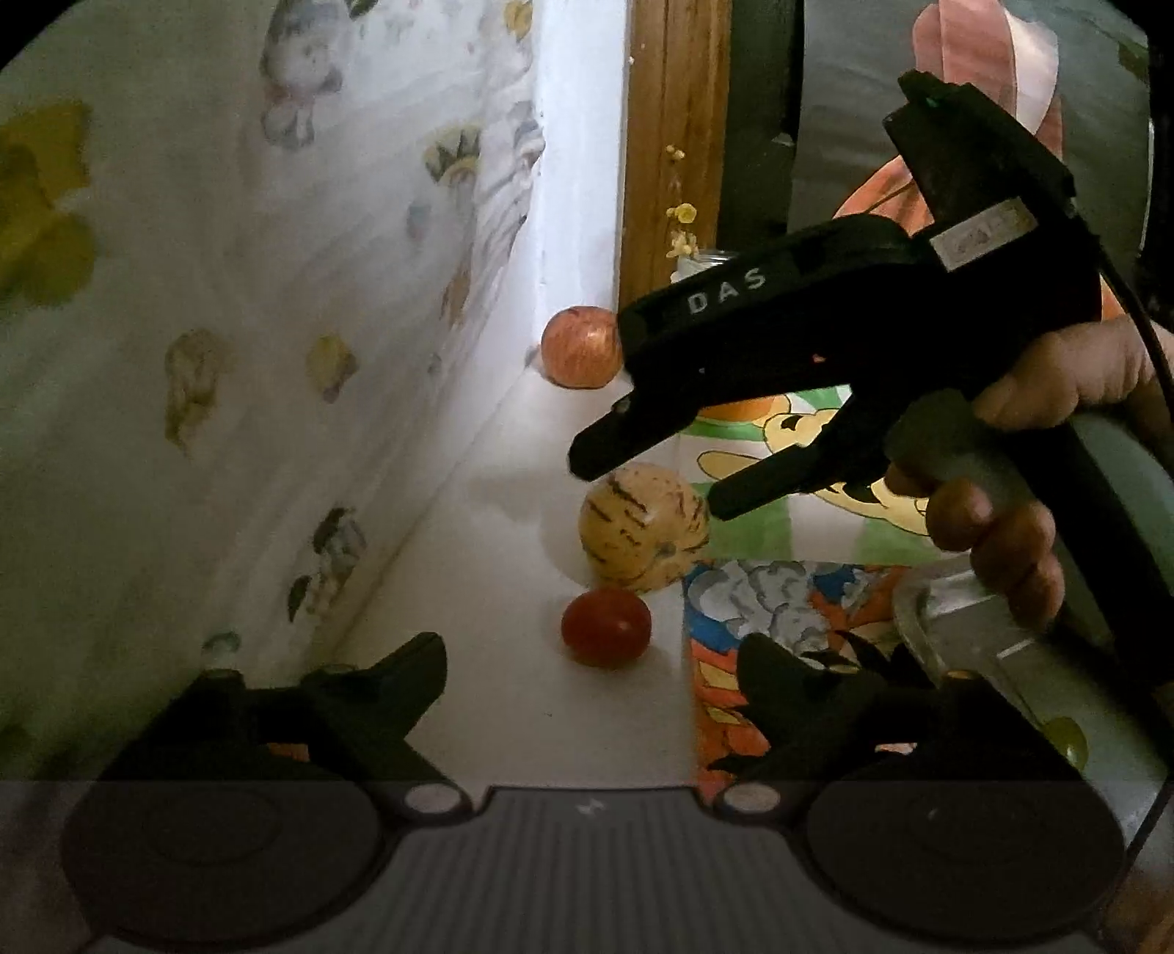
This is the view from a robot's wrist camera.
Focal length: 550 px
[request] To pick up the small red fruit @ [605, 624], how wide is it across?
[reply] 3.2 centimeters
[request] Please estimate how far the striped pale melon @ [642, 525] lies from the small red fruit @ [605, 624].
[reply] 4.0 centimeters
